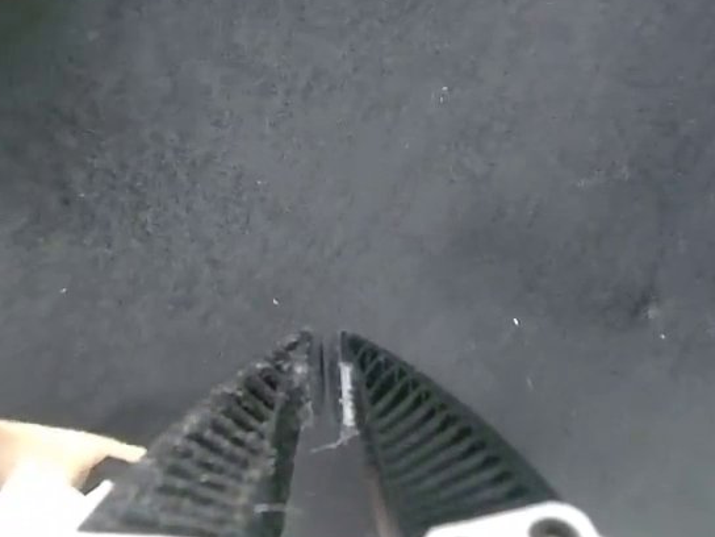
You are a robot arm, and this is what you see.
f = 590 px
1. depth of the surface at (254, 117)
6.5 in
2. What is the distance between the surface at (284, 419) and the surface at (430, 258), measured point to point?
3.5 in
3. Which sits in front relative to the camera, the surface at (592, 467) or the surface at (456, 245)?
The surface at (456, 245)
4. What's nearer the camera in this picture, the surface at (578, 366) or the surface at (423, 136)?
The surface at (423, 136)
5. Tell me how far into the scene the surface at (430, 258) sits, measured from the camera.
7.2 in
6. what is distance of the surface at (284, 419) to the camera
4.3 in
7. Estimate the true distance between the surface at (592, 467) and the surface at (578, 366).
1.8 in
8. Can you estimate how far the surface at (254, 117) is from the surface at (423, 136)?
1.9 in
